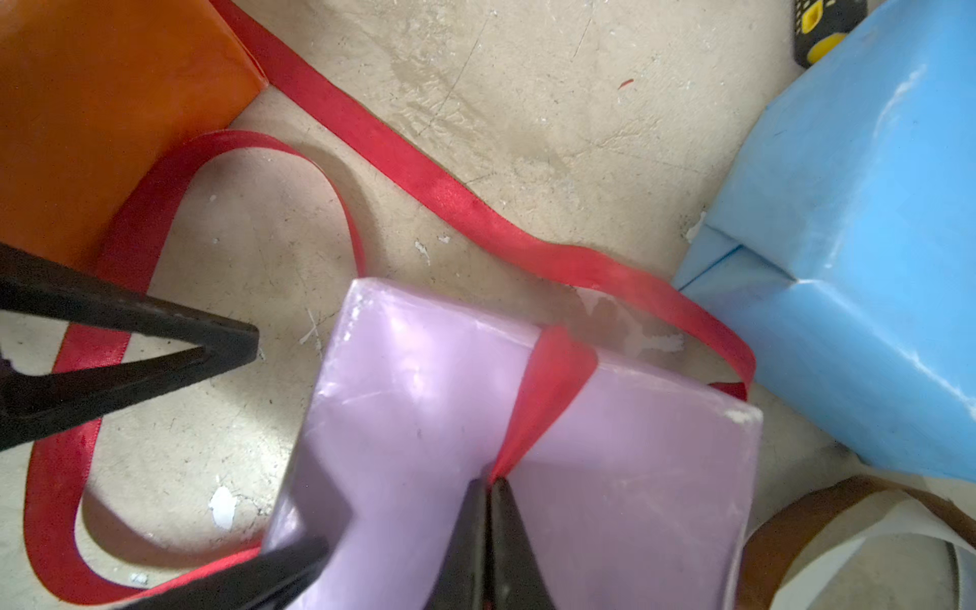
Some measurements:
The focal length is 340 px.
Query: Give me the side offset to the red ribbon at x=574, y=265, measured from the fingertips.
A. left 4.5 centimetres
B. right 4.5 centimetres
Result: B
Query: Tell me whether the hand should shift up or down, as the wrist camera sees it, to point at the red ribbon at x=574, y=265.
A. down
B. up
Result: B
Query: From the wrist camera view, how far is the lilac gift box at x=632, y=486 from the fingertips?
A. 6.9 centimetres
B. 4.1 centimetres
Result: B
